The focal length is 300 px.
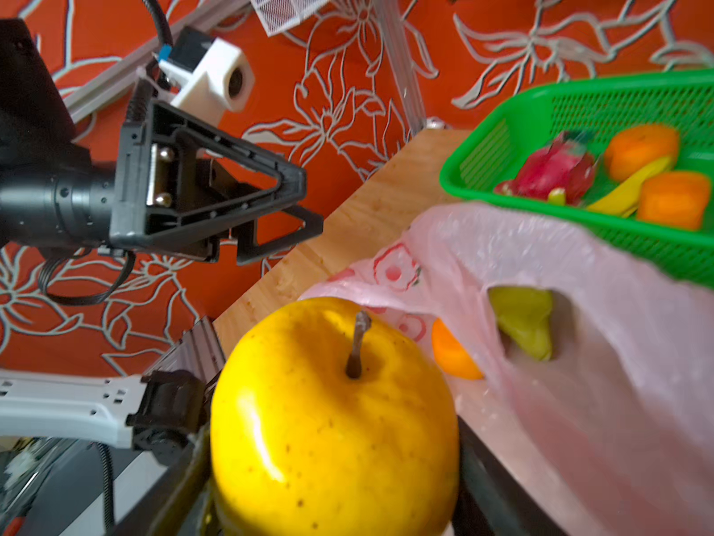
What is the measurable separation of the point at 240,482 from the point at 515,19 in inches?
27.98

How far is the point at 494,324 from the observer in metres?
0.195

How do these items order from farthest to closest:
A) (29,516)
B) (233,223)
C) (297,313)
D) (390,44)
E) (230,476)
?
(390,44), (29,516), (233,223), (297,313), (230,476)

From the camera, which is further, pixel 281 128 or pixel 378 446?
pixel 281 128

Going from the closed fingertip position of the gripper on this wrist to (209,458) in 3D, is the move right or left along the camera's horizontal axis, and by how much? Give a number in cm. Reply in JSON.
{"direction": "left", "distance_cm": 3.0}

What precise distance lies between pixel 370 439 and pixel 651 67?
647 mm

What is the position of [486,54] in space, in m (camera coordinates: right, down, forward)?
(0.254, -0.395, 0.602)

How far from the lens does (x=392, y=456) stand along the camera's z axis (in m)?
0.063

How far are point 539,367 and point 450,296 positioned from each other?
0.202 meters

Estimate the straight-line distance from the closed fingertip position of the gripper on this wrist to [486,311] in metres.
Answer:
0.141

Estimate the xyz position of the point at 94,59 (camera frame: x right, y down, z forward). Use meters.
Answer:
(-0.411, -0.306, 0.429)

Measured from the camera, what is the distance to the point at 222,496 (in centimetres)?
6.3

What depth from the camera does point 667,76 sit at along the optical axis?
1.327 ft

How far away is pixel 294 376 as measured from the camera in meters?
0.068

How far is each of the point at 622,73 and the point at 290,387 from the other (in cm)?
66.1

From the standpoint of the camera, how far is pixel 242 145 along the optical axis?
0.480 feet

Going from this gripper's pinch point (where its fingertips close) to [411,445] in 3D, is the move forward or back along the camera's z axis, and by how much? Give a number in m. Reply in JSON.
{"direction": "back", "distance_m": 0.030}

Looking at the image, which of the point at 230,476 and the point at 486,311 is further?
the point at 486,311

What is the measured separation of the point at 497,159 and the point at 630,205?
0.210m

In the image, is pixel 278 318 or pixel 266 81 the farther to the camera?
pixel 266 81

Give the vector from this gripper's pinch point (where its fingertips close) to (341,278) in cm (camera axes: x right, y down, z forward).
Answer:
(-1.0, -3.8, 21.6)

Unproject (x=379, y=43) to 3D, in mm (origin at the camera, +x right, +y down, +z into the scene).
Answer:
(53, -503, 708)

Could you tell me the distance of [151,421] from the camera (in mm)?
326

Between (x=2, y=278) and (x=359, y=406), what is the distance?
2.293ft

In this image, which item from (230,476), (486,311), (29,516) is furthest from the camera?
(29,516)

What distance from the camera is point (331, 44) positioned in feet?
2.106

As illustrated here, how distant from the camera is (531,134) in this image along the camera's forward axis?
0.546 meters
